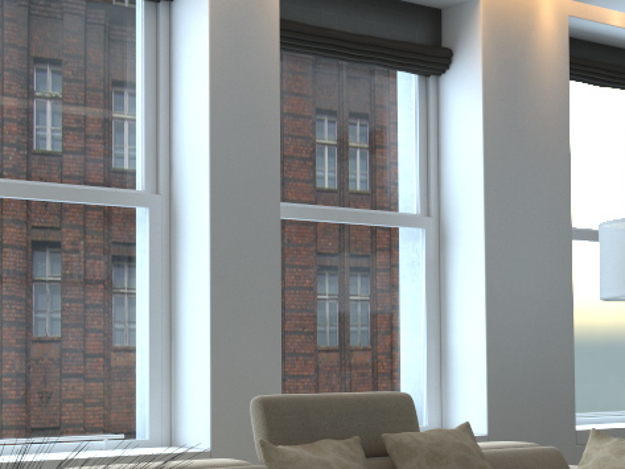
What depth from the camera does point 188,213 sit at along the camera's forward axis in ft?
17.6

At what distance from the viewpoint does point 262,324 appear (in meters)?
5.34

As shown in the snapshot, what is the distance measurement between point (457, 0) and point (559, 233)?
1.39 meters

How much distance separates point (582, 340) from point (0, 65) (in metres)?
3.96

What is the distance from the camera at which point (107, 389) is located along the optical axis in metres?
5.18

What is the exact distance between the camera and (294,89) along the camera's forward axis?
19.9 feet

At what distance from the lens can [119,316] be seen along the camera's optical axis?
5.25 m

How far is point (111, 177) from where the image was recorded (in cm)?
533

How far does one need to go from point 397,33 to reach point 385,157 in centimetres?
66

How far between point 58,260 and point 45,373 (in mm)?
499

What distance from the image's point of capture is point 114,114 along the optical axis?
5.37m

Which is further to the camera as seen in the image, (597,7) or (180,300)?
(597,7)

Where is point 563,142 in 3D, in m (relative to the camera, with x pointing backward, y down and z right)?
(-6.76, -0.51, 1.38)

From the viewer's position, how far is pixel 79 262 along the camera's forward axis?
5150 millimetres

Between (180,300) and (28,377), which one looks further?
(180,300)

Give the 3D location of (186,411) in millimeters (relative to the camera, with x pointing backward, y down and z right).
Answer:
(-5272, 805, -569)

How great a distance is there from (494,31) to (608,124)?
1.50m

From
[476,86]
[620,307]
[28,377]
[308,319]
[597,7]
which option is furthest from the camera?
[620,307]

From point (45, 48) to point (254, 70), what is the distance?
957 millimetres

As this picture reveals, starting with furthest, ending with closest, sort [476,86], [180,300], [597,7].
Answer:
1. [597,7]
2. [476,86]
3. [180,300]

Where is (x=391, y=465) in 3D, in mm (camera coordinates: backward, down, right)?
(-4659, 915, 311)

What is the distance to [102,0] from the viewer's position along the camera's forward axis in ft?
17.7

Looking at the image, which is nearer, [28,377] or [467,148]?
[28,377]
